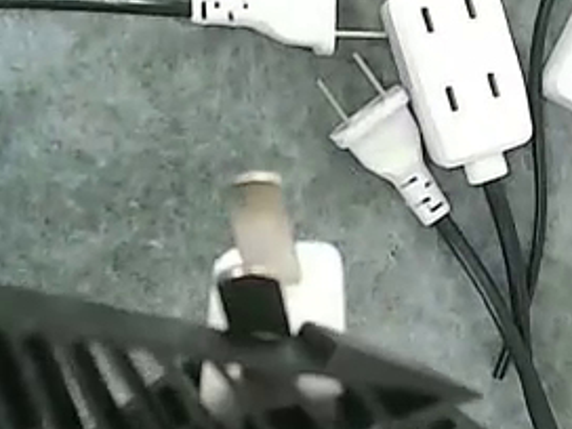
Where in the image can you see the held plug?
[276, 295]

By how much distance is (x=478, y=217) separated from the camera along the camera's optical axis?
0.903 feet

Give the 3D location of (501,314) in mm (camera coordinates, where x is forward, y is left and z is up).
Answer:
(268, -62, -29)

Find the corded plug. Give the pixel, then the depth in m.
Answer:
(272, 7), 0.255 m

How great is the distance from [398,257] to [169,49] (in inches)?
3.45

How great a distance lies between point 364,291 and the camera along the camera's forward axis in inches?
10.82

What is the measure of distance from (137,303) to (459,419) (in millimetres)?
169

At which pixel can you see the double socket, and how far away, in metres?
[463, 66], 0.254 metres

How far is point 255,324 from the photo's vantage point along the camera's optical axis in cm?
11.3

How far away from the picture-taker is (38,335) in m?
0.089

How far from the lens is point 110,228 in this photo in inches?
10.69

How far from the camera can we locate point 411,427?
0.117 m

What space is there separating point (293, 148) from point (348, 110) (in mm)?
19

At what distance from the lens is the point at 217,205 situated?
0.272 meters

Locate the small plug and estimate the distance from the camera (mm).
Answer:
(381, 135), 264 mm

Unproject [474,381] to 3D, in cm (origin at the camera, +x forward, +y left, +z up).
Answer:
(27.8, -5.6, -5.0)

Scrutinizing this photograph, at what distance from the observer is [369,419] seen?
0.115 m

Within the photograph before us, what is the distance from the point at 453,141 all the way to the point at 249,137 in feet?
0.189
